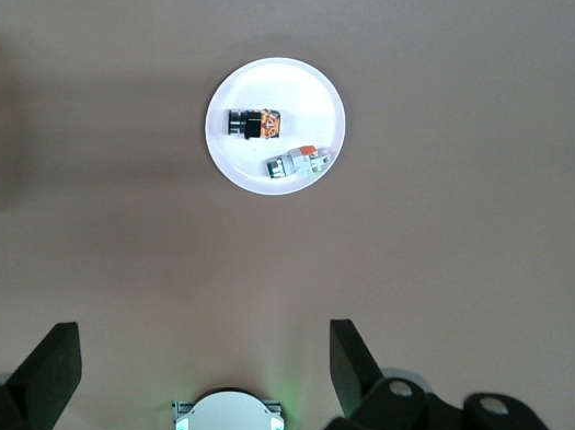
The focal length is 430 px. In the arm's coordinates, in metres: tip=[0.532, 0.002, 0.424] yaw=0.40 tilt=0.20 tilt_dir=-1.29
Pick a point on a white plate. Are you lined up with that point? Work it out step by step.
White plate: pixel (287, 85)
Spot straight below the gripper: (228, 122)
Offset right in the picture: about 0.078 m
Offset up in the picture: about 0.045 m
Picture right, in the arm's axes = (cos(yaw), sin(yaw)) = (cos(0.40), sin(0.40)) = (0.921, 0.389)
Picture up, in the arm's axes = (-sin(yaw), cos(yaw)) = (-0.389, 0.921)
Move = offset right * picture right + offset up * picture up = 0.078 * (0.921, 0.389) + 0.045 * (-0.389, 0.921) = (0.054, 0.072) m
Target = tip + move = (0.532, 0.002) + (0.054, 0.072) = (0.586, 0.074) m
Length of the move = sqrt(0.054^2 + 0.072^2) = 0.090 m
Lined up (within 0.02 m)? 0.090 >= 0.02, so no
